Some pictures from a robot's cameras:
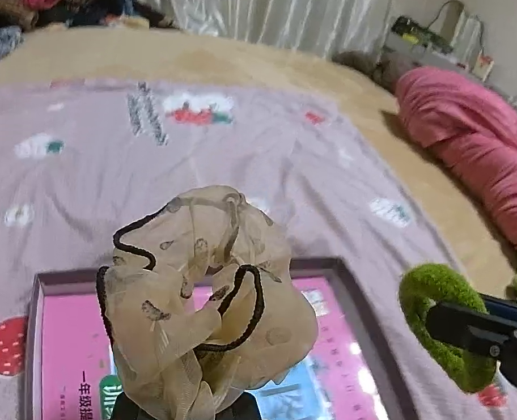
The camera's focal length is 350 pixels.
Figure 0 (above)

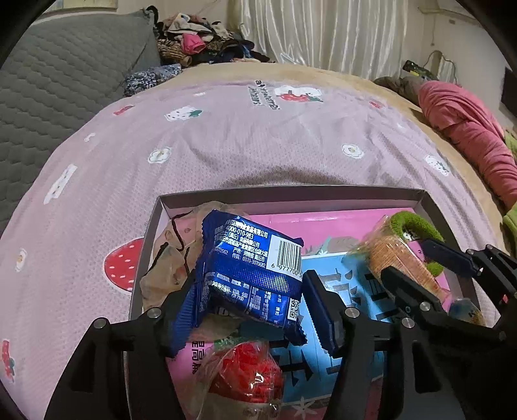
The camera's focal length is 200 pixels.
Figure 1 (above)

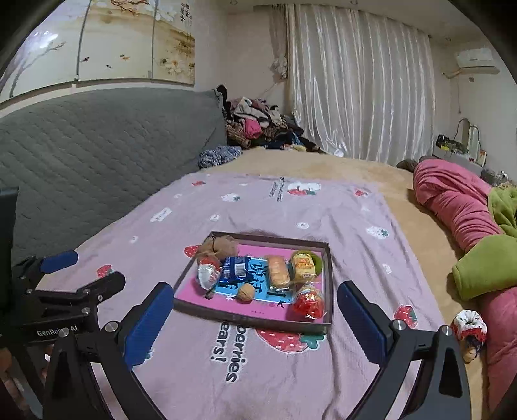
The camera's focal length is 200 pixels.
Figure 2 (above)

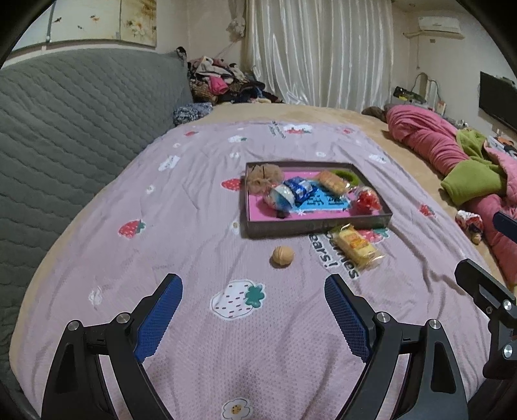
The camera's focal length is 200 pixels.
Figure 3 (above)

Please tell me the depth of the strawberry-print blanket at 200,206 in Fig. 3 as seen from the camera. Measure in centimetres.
about 40.8 cm
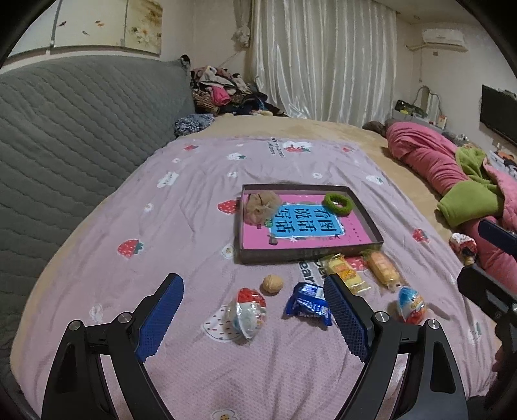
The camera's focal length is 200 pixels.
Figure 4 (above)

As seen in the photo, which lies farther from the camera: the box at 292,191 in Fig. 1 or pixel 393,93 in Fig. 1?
pixel 393,93 in Fig. 1
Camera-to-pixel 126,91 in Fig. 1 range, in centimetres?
about 62.7 cm
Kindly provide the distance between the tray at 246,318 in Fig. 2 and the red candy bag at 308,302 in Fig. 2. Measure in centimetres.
about 10.7 cm
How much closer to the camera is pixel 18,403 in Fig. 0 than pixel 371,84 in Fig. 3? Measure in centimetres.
186.6 cm
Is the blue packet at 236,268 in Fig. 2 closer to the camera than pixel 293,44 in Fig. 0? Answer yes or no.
yes
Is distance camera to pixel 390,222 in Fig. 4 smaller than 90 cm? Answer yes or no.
yes
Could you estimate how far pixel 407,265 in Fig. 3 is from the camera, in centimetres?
about 27.1 cm
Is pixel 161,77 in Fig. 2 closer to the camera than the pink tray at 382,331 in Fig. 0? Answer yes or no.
no
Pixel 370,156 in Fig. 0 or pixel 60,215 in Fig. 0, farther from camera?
pixel 370,156 in Fig. 0
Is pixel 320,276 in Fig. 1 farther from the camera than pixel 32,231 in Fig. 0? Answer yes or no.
no
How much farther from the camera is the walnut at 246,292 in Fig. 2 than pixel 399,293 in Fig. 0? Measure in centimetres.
18.1 cm
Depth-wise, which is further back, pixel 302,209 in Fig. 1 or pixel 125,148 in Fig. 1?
pixel 125,148 in Fig. 1
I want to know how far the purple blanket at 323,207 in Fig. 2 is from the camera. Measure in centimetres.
about 64.9 cm
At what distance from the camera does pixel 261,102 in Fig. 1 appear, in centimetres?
about 36.2 cm
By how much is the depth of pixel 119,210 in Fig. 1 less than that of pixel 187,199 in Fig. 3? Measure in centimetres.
24.2 cm
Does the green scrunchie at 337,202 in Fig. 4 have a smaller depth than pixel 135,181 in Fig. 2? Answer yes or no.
yes
